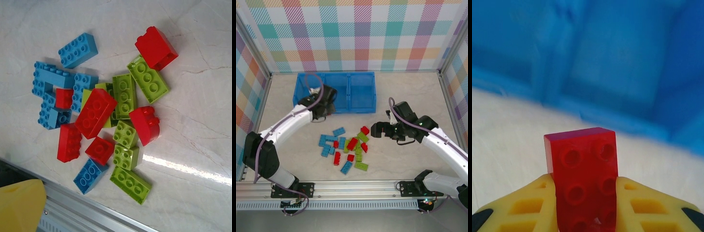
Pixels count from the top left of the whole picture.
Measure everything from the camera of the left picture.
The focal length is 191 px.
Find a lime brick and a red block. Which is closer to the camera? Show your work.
Lime brick: at (147, 79), depth ≈ 25.6 cm
Red block: at (156, 47), depth ≈ 22.2 cm
Comparison: 22.2 < 25.6
Answer: red block
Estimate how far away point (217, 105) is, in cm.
22.6
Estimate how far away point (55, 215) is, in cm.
40.2
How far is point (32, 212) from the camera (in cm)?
8.4
